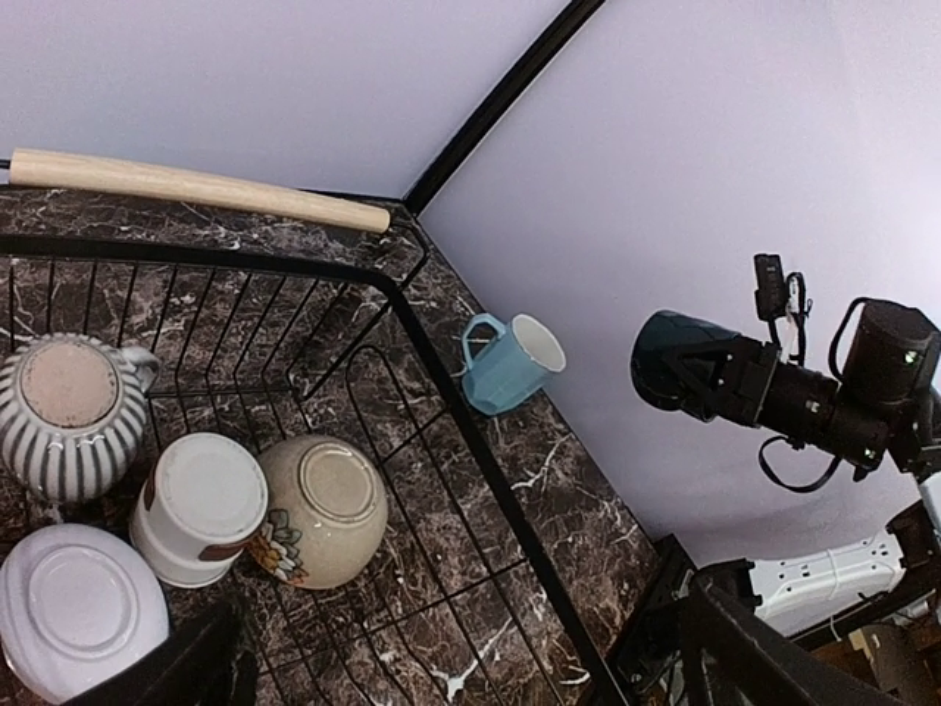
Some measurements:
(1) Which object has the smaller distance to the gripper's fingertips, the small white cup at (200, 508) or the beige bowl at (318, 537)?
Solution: small white cup
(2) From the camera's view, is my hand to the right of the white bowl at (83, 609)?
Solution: yes
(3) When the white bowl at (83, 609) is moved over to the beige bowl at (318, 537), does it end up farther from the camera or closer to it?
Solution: farther
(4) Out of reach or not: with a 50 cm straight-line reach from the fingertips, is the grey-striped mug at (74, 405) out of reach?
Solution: no
